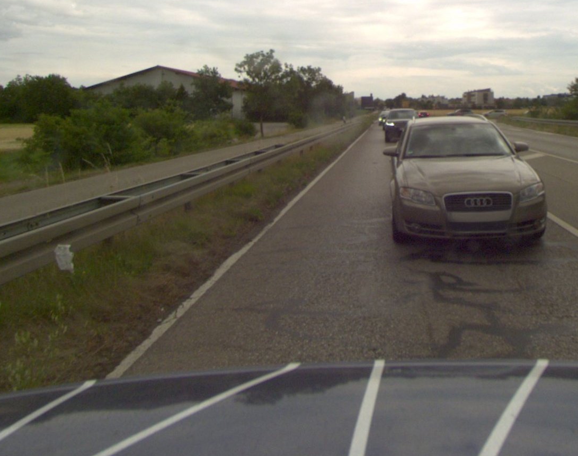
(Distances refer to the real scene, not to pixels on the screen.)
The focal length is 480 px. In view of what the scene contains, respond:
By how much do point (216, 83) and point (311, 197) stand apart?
2840 inches

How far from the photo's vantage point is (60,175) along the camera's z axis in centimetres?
1608

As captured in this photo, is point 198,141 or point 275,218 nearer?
point 275,218

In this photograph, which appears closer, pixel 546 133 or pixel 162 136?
pixel 162 136

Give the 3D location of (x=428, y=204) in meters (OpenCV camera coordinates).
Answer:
(1.50, -0.23, 5.02)

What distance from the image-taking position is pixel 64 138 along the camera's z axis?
16383 mm

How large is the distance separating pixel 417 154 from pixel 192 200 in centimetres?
333

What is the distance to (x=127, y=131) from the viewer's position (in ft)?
59.6

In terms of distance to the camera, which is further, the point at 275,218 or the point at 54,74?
the point at 54,74

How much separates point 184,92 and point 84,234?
75.2 m

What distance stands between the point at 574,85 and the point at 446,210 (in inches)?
1622

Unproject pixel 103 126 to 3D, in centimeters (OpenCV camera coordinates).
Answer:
(-616, -358, 1766)

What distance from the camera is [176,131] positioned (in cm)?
2197

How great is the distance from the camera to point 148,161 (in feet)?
63.7

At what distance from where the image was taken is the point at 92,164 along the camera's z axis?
1749 centimetres

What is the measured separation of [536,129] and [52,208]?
1094 inches

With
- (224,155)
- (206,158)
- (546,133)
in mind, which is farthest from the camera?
(546,133)

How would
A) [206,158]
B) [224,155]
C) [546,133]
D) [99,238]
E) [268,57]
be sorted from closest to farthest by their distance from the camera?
[99,238] < [206,158] < [224,155] < [546,133] < [268,57]

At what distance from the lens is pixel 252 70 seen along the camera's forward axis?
35.9 m

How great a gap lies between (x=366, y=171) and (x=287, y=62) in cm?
2588

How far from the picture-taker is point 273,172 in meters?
12.2

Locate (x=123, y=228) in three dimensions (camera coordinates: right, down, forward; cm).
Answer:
(-150, -5, 508)

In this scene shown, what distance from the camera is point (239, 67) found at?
35.1 meters
